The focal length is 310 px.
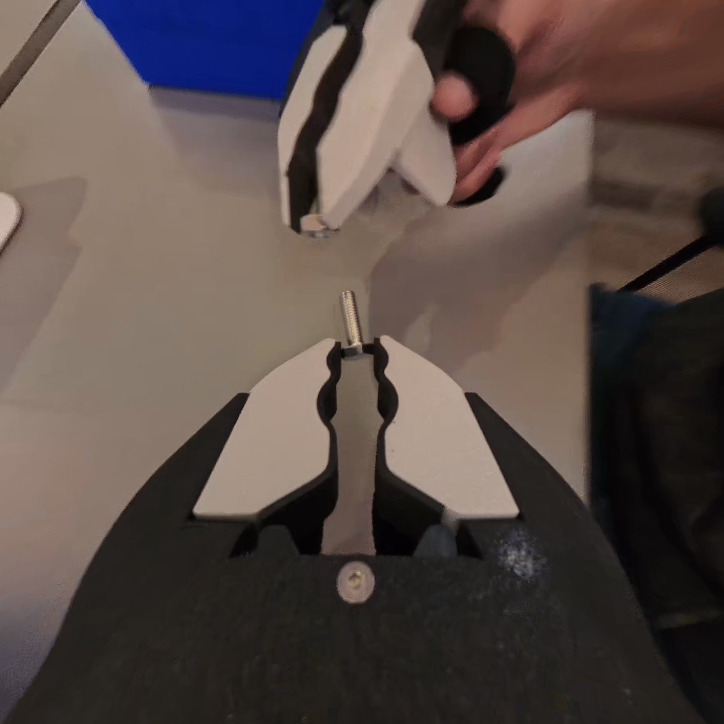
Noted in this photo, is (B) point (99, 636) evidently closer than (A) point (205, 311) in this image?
Yes

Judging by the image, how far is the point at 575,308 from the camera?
0.811 feet

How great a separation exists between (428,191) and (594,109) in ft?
0.54

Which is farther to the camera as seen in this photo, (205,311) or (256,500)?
(205,311)

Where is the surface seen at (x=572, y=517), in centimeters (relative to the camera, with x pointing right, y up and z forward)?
(4.2, -3.1, 6.2)

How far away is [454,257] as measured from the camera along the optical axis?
261mm

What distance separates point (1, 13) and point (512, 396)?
0.69 metres

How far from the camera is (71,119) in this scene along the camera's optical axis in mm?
311

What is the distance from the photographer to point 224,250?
0.868 feet

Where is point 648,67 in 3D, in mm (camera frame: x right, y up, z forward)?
(161, 166, 179)

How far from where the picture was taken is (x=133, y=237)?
269mm

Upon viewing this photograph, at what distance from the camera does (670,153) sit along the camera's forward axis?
3.943 ft

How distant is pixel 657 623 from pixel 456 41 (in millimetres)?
439

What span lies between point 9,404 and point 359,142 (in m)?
0.30

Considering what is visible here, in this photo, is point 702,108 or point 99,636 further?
point 702,108

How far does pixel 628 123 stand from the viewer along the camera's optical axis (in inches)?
48.94

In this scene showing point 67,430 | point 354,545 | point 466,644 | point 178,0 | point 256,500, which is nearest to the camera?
point 466,644

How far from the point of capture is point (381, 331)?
9.53 inches

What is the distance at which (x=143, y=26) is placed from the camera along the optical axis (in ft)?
0.88

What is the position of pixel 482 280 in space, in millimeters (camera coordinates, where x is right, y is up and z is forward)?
(97, 66, 255)

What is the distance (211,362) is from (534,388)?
239 millimetres

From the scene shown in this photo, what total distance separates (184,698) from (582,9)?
0.862ft

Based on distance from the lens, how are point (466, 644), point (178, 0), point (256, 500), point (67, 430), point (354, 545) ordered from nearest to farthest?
point (466, 644), point (256, 500), point (354, 545), point (67, 430), point (178, 0)
